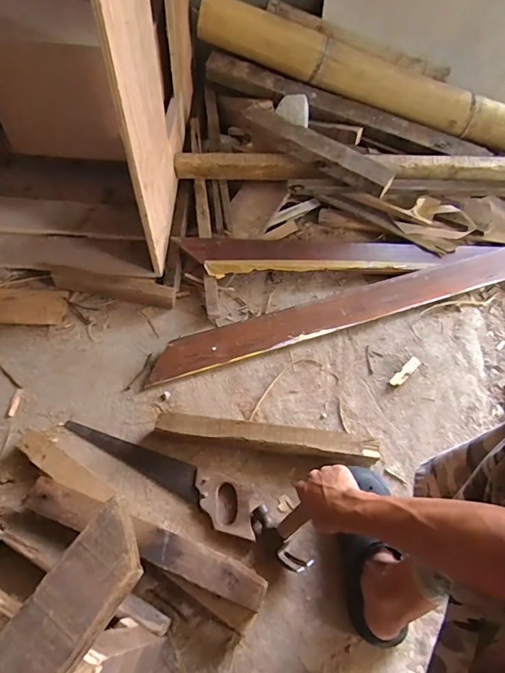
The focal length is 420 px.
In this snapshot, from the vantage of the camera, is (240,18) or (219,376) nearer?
(219,376)

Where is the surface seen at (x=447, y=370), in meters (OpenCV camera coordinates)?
(0.451, 0.078, 0.976)

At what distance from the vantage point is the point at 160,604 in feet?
2.340

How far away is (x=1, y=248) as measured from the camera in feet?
3.386

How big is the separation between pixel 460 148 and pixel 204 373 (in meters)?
0.965

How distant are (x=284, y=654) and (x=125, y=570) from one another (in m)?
0.486

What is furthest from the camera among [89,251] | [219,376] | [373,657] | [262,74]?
[262,74]

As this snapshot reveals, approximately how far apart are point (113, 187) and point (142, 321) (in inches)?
16.16

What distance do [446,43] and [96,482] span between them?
1.481 metres

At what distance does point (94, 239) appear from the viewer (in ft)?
3.510

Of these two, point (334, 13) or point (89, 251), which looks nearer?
point (89, 251)

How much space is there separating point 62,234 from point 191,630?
911mm

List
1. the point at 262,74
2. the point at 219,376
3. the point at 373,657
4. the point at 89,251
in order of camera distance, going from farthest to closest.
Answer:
the point at 262,74, the point at 89,251, the point at 219,376, the point at 373,657

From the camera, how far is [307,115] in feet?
3.759

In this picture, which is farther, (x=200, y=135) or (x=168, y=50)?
(x=200, y=135)

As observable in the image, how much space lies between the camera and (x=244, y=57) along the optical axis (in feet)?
3.797

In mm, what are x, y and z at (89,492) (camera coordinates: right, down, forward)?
(-293, 280, 756)

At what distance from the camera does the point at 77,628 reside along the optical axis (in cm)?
33.1

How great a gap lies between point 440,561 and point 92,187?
114.4 centimetres

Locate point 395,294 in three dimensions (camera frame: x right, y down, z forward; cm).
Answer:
(35.3, -10.4, 103.9)

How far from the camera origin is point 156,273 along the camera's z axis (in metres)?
1.033

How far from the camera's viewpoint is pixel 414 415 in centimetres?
91.1

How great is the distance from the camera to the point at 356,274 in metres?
1.081
